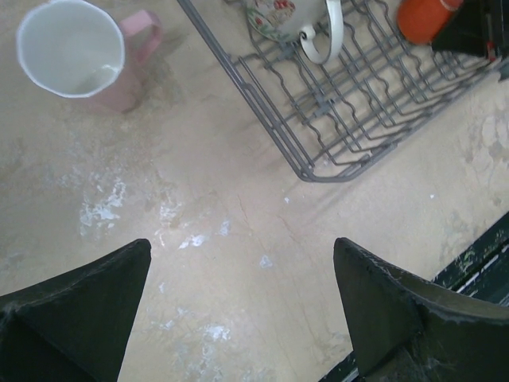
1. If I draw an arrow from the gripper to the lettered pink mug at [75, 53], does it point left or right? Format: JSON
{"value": "left"}
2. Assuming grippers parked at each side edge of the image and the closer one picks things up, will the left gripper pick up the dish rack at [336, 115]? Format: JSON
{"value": "no"}
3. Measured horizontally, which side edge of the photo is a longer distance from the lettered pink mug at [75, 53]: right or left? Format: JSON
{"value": "right"}
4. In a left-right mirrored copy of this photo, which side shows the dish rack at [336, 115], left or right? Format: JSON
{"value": "left"}
